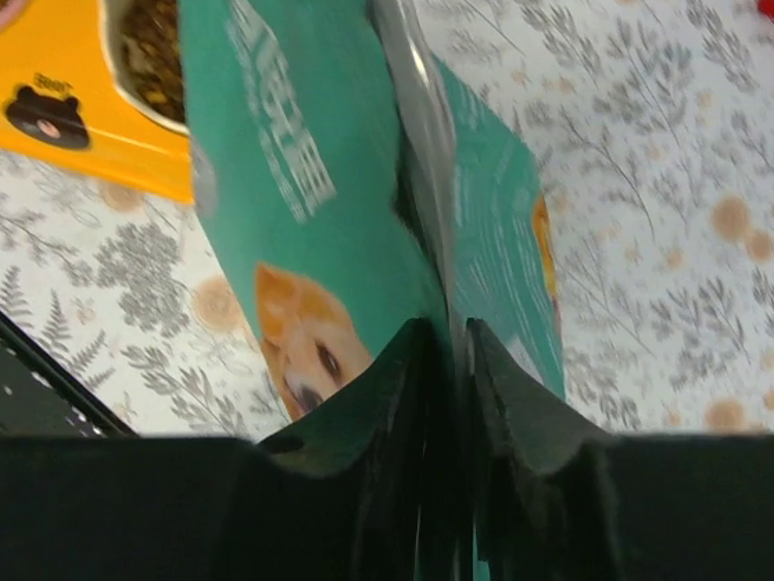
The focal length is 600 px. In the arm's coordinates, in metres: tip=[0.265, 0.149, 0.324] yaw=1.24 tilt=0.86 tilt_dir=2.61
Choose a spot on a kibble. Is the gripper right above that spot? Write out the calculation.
Kibble: pixel (151, 15)
Going straight down, the gripper lands at: (446, 328)
Error right in the picture ≈ -0.134 m
Error up in the picture ≈ 0.166 m
Picture right, in the arm's axes = (cos(yaw), sin(yaw)) = (cos(1.24), sin(1.24)) = (0.325, 0.946)
Picture up, in the arm's axes = (-sin(yaw), cos(yaw)) = (-0.946, 0.325)
Move = error right × picture right + error up × picture up = -0.134 × (0.325, 0.946) + 0.166 × (-0.946, 0.325) = (-0.201, -0.073) m
Goal = tip + move = (0.265, 0.149) + (-0.201, -0.073) = (0.064, 0.076) m
Distance to move = √((-0.201)² + (-0.073)²) = 0.214 m
Lined up (within 0.02 m)? 0.214 ≥ 0.02, so no
